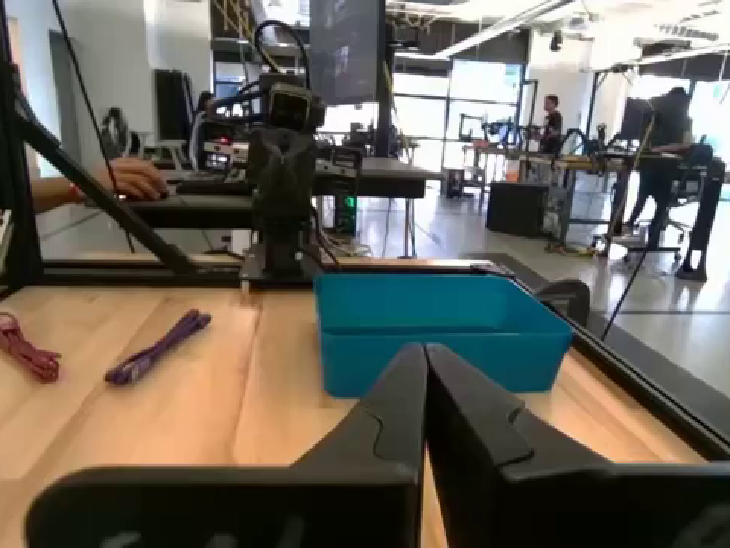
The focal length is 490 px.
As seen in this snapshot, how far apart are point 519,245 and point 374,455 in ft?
15.510

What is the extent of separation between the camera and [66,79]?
15.281 feet

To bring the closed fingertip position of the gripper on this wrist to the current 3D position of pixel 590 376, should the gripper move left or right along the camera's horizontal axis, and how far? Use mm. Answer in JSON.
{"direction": "right", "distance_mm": 238}

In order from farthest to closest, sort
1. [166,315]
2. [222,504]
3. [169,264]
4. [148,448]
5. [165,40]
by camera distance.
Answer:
[165,40]
[169,264]
[166,315]
[148,448]
[222,504]

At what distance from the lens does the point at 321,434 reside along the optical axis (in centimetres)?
41.6

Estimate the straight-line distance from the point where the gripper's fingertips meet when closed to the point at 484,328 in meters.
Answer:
0.593

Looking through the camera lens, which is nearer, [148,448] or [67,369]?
[148,448]

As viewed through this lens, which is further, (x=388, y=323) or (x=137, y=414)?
(x=388, y=323)

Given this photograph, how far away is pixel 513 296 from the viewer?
638 mm

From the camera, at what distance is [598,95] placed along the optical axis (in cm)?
516.9

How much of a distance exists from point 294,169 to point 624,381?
432 millimetres

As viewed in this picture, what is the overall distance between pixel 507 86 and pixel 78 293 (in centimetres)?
532.1

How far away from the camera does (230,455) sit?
0.385 meters

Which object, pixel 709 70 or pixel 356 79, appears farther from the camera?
pixel 709 70

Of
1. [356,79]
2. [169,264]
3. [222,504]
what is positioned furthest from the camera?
[356,79]

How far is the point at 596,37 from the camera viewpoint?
5063mm

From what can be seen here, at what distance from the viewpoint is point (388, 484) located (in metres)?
0.035

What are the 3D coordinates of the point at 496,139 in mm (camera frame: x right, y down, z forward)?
(1408, -1435, 5217)

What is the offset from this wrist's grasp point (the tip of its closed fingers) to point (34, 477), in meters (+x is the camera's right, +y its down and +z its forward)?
(-0.248, 0.124, 0.243)

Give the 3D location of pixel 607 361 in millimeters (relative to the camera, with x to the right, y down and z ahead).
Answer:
(276, 100, 547)

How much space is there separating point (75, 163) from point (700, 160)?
14.405 feet

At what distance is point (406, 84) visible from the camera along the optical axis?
5.093 metres

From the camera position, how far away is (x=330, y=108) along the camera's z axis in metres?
1.323

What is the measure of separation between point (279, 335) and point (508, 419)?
1.799 feet

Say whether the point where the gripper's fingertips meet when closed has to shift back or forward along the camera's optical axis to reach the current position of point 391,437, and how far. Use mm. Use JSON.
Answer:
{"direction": "back", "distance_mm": 44}

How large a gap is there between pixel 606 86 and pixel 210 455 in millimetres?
5879

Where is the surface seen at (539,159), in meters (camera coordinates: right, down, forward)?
(1.672, -1.099, 4.666)
